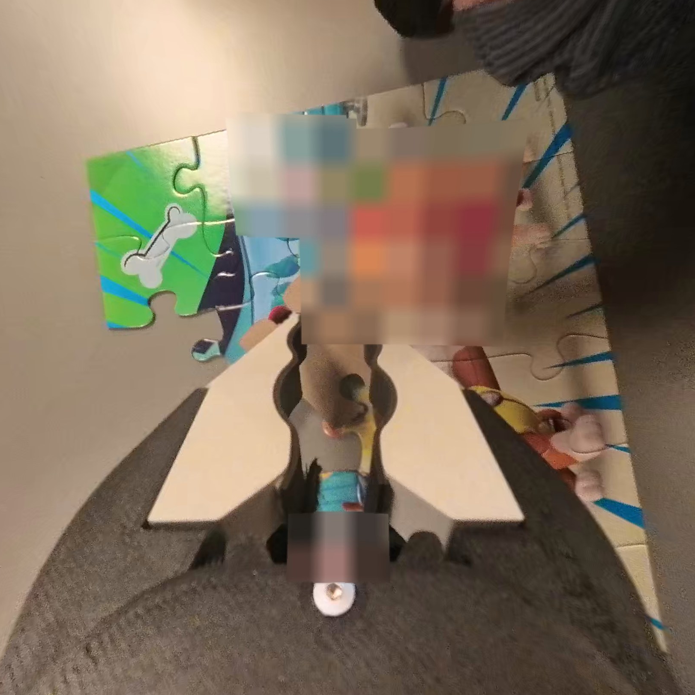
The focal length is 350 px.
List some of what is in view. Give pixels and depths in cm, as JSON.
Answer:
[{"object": "partly assembled jigsaw puzzle", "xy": [140, 239], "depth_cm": 17.5}]

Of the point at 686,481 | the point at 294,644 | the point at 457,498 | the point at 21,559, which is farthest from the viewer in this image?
the point at 21,559

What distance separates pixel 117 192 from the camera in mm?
177

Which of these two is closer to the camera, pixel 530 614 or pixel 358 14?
pixel 530 614

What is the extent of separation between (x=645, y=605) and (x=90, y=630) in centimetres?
20.3

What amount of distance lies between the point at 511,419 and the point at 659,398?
6.1 cm

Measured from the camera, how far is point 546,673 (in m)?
0.042

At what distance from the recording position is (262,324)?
154mm

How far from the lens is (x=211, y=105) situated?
0.176 metres

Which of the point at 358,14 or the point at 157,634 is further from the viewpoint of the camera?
the point at 358,14

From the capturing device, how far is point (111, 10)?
0.184 metres

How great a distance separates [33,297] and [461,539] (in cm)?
22.7

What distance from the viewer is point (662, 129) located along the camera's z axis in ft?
0.517

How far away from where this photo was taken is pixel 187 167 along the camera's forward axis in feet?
0.576

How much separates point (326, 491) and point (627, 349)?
0.148 metres

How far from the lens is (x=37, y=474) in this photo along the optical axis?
171 mm

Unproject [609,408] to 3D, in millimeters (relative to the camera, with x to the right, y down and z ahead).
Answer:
(114, 27, 153)

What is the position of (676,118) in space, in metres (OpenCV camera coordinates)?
(0.143, -0.099, 0.157)
